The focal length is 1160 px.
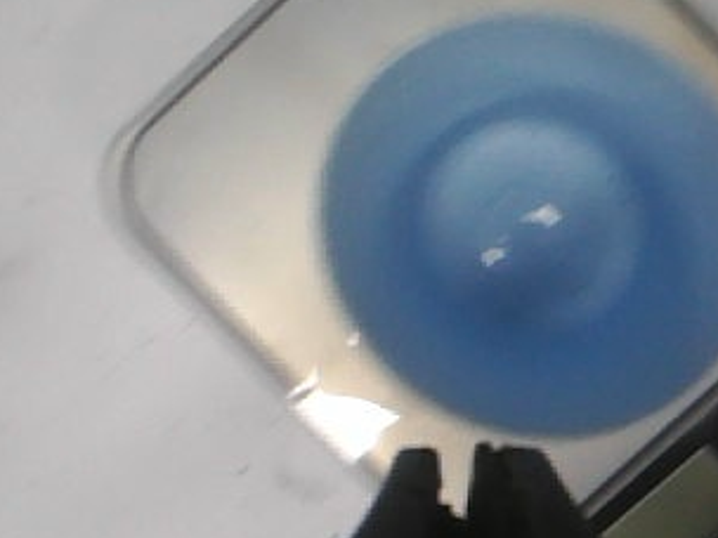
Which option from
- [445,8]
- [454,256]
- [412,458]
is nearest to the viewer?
[412,458]

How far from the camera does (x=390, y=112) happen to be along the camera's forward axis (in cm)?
19.7

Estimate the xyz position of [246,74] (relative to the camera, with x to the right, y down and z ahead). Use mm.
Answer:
(-27, -47, 281)

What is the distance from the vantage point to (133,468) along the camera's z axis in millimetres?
326

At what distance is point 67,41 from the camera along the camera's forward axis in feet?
1.076

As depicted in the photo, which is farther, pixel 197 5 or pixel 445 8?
pixel 197 5

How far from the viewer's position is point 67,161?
0.328 metres

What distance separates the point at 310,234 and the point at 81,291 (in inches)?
3.19

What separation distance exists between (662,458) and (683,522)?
0.67 inches

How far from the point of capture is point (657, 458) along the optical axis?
11.19 inches

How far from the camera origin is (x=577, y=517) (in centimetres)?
10.2

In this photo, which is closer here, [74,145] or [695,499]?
[695,499]

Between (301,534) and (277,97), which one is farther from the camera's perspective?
(301,534)

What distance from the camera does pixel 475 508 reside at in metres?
0.121

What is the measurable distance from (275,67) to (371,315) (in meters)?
0.101

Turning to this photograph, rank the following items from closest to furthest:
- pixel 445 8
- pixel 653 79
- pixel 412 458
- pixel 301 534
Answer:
pixel 412 458
pixel 653 79
pixel 445 8
pixel 301 534

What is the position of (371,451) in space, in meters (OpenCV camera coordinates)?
(0.003, 0.044, 0.279)

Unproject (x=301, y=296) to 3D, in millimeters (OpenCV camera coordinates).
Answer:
(-14, 7, 280)

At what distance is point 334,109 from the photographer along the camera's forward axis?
0.913 ft

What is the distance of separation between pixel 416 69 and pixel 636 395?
0.067m

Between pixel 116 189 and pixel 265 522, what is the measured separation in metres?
0.100

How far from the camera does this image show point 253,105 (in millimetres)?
281

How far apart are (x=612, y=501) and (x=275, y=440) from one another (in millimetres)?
93
